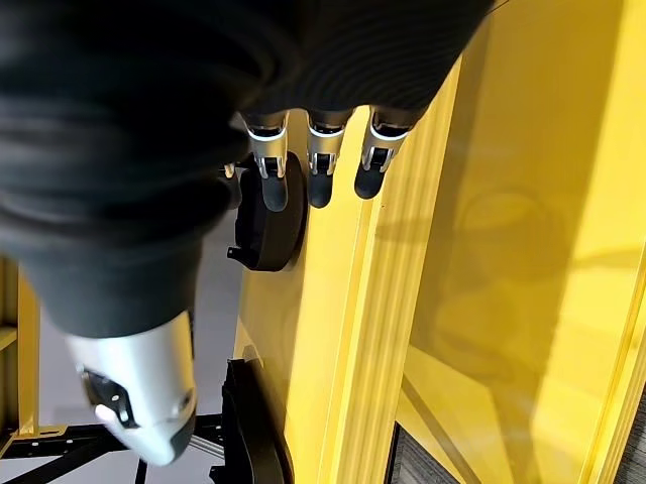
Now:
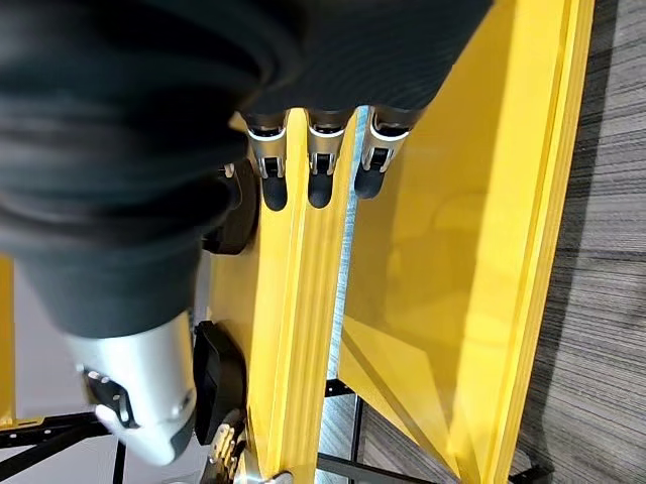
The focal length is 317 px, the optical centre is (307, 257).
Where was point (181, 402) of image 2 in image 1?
on the gripper
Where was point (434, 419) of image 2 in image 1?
[498, 472]
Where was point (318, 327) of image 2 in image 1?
[384, 378]
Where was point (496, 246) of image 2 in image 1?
[594, 270]
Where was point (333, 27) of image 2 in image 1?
on the gripper
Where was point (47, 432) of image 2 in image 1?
[69, 442]
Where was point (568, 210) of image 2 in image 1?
out of view
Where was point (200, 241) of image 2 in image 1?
on the gripper
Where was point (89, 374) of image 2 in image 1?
on the gripper
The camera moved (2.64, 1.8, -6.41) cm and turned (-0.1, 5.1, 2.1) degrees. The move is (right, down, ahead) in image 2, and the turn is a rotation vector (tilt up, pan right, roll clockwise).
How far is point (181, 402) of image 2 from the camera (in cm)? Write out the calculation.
Same point in image 1: it moves with the camera, so can't triangulate
Estimated depth ≈ 8.6 cm
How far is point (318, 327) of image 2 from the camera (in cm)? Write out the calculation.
Same point in image 1: (384, 378)
Lens distortion: small
Without the rotation = (384, 378) rotated by (0.1, -5.1, -2.1) degrees = (359, 373)
Disparity in y = 373 − 327 = 46 px
Pixels from centre = 373 − 257 = 116 px
Depth = (focal length × move down − pixels from centre × move ahead) / disparity = (317 × 1.8 − 116 × (-6.41)) / 46 = (570.6 − (-743.56)) / 46 = 1314.16 / 46 = 28.6 cm
